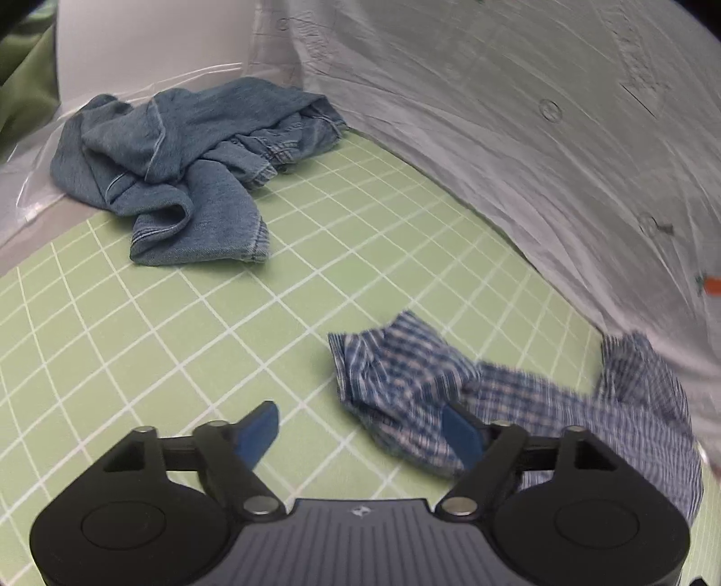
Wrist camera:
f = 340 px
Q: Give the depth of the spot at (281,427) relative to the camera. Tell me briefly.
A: About 20.7 centimetres.
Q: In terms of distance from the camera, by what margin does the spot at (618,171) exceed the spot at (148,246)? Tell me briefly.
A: Estimated 5.7 centimetres.
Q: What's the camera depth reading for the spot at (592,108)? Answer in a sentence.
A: That's 26.8 centimetres.
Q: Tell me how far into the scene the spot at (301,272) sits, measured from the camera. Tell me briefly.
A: Somewhere near 28.2 centimetres.
